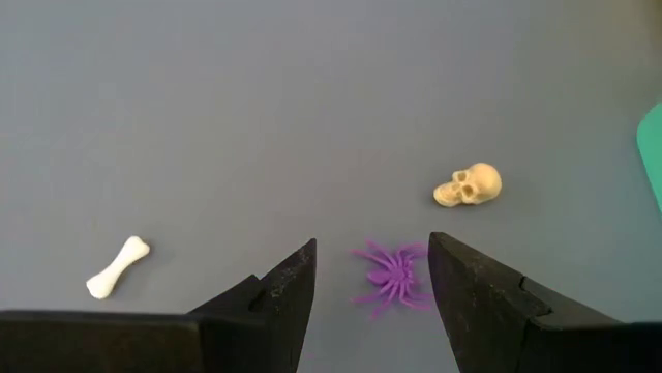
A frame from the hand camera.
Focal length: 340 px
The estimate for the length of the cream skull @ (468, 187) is 1 in.
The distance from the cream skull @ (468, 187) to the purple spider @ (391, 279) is 2 in.
